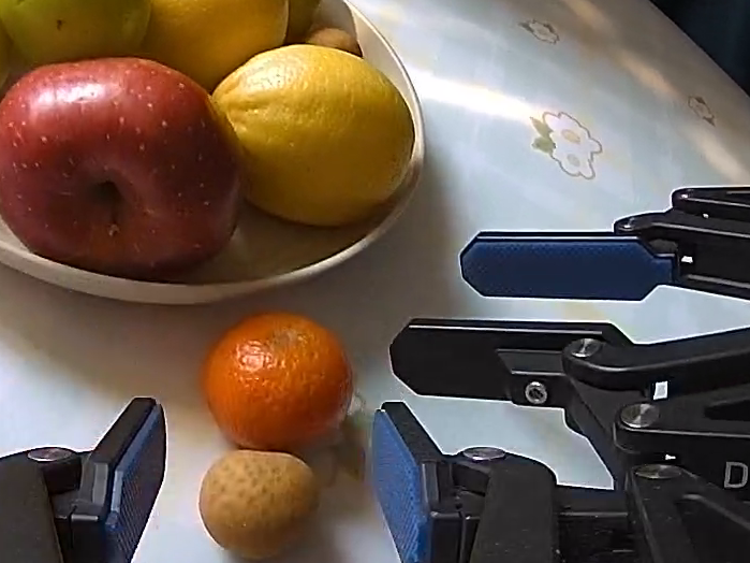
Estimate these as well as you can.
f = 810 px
Input: Does the small brown fruit seen at (258,504) appear somewhere other than left of the photo's centre?
Output: No
Input: To keep a napkin apart from the beige plate seen at (107,282), which side of the photo, right or left, should it be placed on?
Output: Right
Input: The small brown fruit seen at (258,504) sits toward which compass direction, west or east, if this photo was taken with the camera level and looking south?
Output: East
